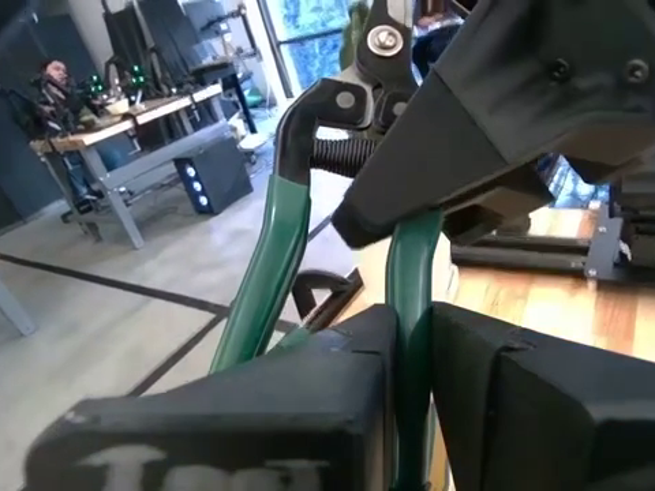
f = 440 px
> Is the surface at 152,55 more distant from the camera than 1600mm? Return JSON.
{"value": true}
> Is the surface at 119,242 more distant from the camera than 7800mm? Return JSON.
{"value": false}
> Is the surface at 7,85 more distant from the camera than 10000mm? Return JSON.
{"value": false}
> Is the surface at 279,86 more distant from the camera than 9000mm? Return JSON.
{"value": false}
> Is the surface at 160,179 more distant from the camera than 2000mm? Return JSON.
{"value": true}
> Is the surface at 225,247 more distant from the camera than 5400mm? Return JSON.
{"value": false}
